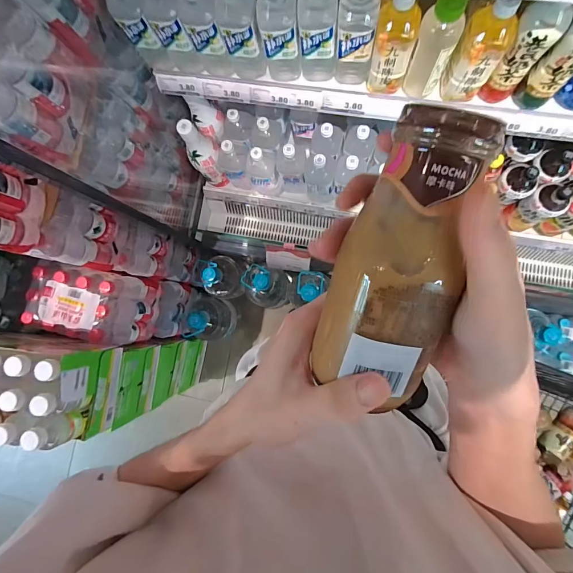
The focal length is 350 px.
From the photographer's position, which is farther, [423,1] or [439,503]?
[423,1]

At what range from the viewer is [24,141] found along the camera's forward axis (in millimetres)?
550

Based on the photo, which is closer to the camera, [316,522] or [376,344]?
[376,344]

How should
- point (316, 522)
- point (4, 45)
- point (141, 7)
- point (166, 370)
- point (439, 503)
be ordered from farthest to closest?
point (166, 370), point (141, 7), point (4, 45), point (439, 503), point (316, 522)

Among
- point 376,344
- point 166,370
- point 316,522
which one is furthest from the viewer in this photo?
point 166,370

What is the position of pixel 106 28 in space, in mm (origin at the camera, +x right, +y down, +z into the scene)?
(-328, -472, 628)

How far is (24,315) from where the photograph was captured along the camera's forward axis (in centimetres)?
86.1

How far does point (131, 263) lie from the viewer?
3.013 ft

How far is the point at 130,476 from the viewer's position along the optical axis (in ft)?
1.06

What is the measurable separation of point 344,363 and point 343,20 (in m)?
0.60

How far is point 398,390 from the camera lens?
0.604ft

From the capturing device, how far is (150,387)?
3.373 feet

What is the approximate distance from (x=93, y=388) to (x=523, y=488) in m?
0.78

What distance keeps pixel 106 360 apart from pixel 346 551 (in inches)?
28.32

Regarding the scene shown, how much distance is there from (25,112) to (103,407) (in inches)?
23.97

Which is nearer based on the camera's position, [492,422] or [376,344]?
[376,344]

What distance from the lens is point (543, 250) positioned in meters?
0.99

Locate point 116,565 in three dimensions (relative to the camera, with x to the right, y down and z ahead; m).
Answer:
(-0.110, 0.181, 0.229)

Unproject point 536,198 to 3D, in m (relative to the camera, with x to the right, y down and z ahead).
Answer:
(0.596, -0.210, 0.829)

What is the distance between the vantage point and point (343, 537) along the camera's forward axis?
0.24 meters

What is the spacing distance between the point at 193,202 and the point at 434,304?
1044mm

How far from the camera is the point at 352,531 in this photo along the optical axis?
25.0cm

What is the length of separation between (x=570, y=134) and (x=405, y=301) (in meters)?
0.74
